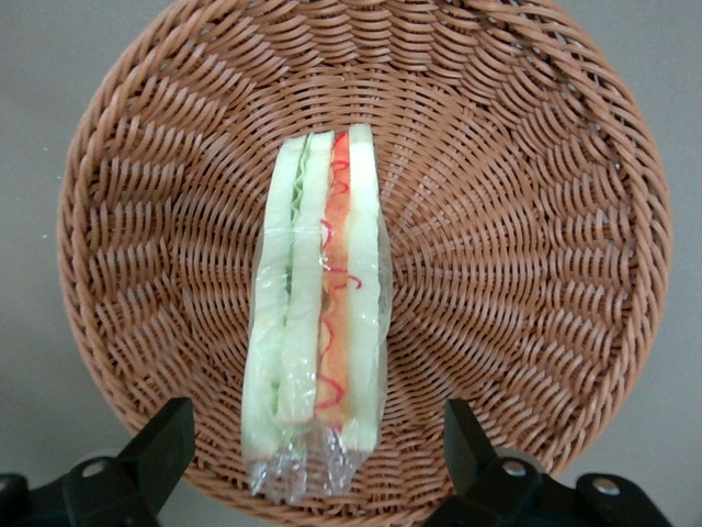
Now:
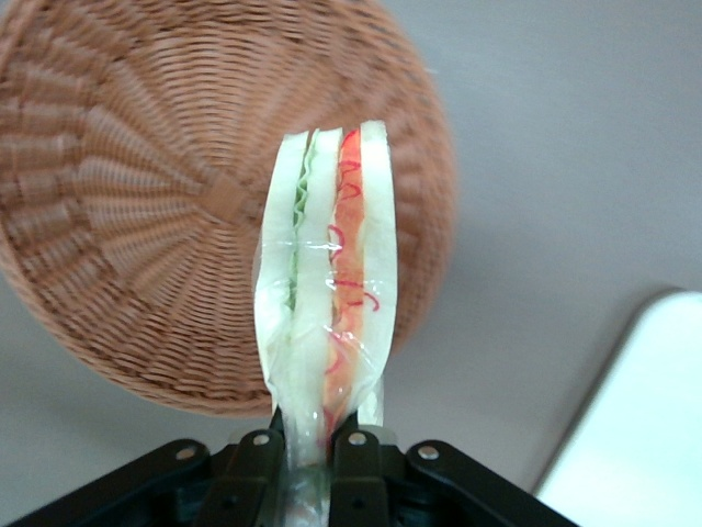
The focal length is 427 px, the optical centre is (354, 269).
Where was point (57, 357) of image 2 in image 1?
[89, 412]
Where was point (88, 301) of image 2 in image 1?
[158, 364]
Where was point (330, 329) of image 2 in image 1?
moved
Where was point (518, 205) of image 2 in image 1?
[677, 327]
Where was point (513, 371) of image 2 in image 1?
hidden
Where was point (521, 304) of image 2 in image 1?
[654, 435]
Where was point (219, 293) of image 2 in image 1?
hidden
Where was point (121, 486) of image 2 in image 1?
on the gripper
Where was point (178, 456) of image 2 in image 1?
on the gripper
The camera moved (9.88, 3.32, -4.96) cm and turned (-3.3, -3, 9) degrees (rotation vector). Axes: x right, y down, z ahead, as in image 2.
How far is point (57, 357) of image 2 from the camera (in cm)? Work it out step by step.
Match in image 1: (89, 412)
Lens distortion: small
Without the rotation = (89, 412) rotated by (3.3, 3, -9) degrees = (146, 417)
Shift in x = 146 - 57 = 89 px
Pixels from centre = 146 - 354 = -208 px
Depth = (focal length * move right - pixels from centre * move ahead) / shift = (427 * 9.88 - (-208) * (-4.96)) / 89 = (4218.76 - 1031.68) / 89 = 3187.08 / 89 = 35.8 cm
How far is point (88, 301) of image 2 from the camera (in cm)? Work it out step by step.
Match in image 1: (158, 364)
Lens distortion: small
Without the rotation = (158, 364) rotated by (3.3, 3, -9) degrees = (201, 364)
Shift in x = 201 - 88 = 113 px
Pixels from centre = 201 - 354 = -153 px
Depth = (focal length * move right - pixels from centre * move ahead) / shift = (427 * 9.88 - (-153) * (-4.96)) / 113 = (4218.76 - 758.88) / 113 = 3459.88 / 113 = 30.6 cm
